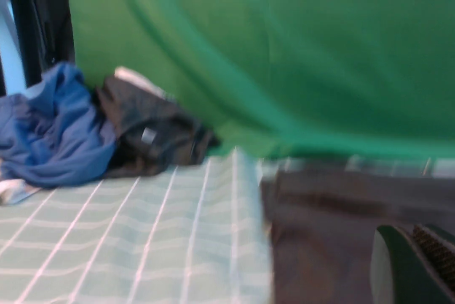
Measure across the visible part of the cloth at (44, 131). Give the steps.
True span ≈ 14.3 cm
Edge pixels: (23, 94), (75, 184)
Apparent span = sqrt((75 - 23)^2 + (184 - 94)^2) = 104 px
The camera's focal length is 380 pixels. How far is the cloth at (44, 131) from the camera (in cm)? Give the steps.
Depth = focal length * true span / apparent span = 380 * 14.3 / 104 = 52.2 cm
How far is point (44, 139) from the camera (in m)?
0.516
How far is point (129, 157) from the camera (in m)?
0.544
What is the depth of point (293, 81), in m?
0.631
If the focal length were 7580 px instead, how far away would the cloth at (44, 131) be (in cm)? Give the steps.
Depth = focal length * true span / apparent span = 7580 * 14.3 / 104 = 1042.2 cm
